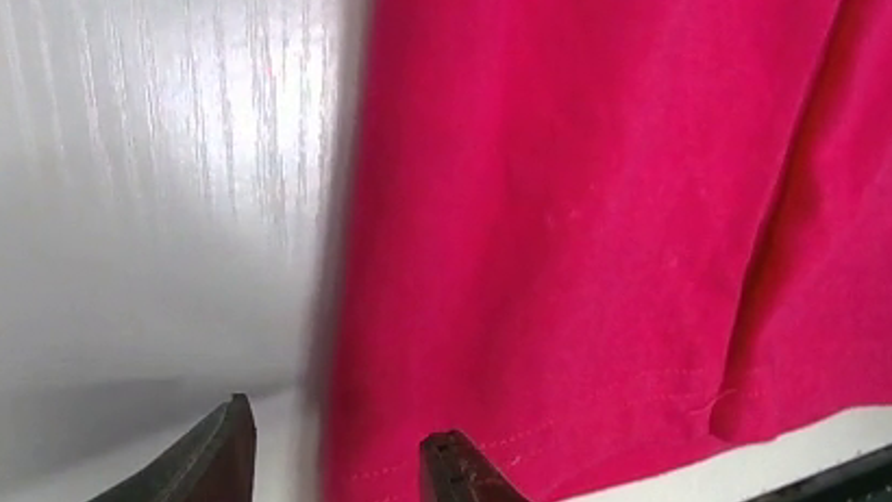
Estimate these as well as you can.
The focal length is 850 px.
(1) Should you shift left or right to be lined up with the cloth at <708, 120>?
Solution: Right.
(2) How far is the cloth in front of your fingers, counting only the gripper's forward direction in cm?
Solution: 6.5 cm.
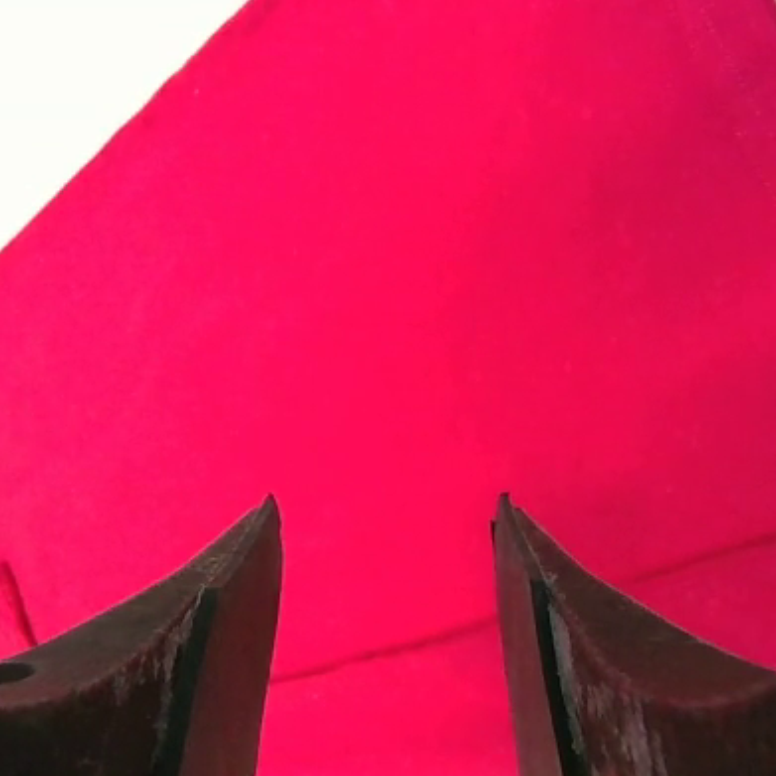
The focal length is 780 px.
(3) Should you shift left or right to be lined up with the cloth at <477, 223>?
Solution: Right.
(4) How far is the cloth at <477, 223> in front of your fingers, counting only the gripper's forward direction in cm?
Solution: 13.6 cm.
